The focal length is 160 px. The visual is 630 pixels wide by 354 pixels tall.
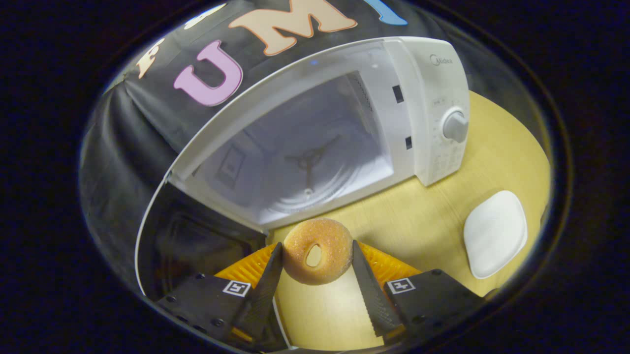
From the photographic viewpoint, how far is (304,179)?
11.99 inches

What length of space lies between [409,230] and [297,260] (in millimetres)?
180

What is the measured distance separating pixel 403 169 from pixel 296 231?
0.19 metres

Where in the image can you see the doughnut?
[317, 251]

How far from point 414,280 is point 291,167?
0.32m

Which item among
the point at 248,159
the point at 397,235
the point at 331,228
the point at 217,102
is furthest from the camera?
the point at 217,102

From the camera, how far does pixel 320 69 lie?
0.10 metres

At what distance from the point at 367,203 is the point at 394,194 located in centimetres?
5.3

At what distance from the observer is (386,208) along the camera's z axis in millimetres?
243

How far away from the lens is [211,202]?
215 mm

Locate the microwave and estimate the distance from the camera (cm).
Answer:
[315,132], 37.9 cm

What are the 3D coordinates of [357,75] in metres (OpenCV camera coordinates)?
(0.043, -0.123, 0.122)

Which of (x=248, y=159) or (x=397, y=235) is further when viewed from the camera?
(x=248, y=159)

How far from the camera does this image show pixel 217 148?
14.7 cm

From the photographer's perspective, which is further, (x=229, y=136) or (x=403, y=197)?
(x=403, y=197)

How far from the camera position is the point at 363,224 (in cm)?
24.6

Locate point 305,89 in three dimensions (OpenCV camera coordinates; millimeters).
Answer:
(-9, -93, 116)

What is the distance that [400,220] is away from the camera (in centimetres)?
21.7

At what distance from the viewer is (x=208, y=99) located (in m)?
0.42
